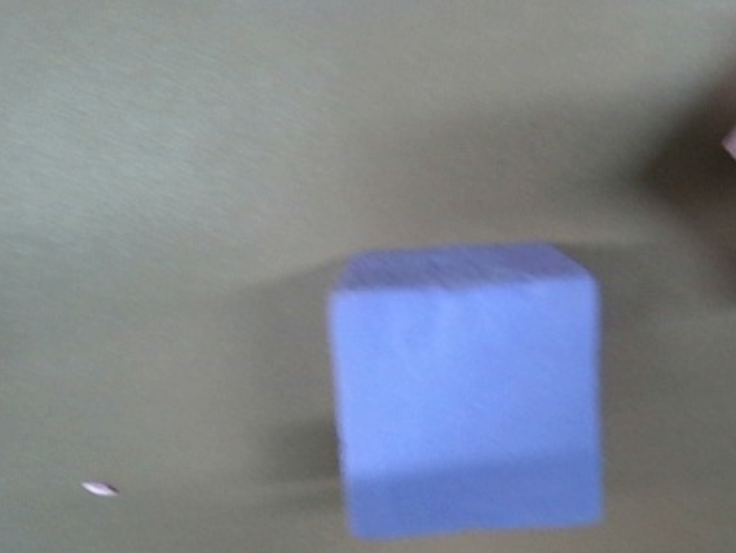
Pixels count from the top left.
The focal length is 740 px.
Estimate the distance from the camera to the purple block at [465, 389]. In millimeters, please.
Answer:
Approximately 159 mm.
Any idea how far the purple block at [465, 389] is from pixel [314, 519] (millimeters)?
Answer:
Approximately 97 mm.
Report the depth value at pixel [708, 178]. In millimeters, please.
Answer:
Approximately 207 mm.
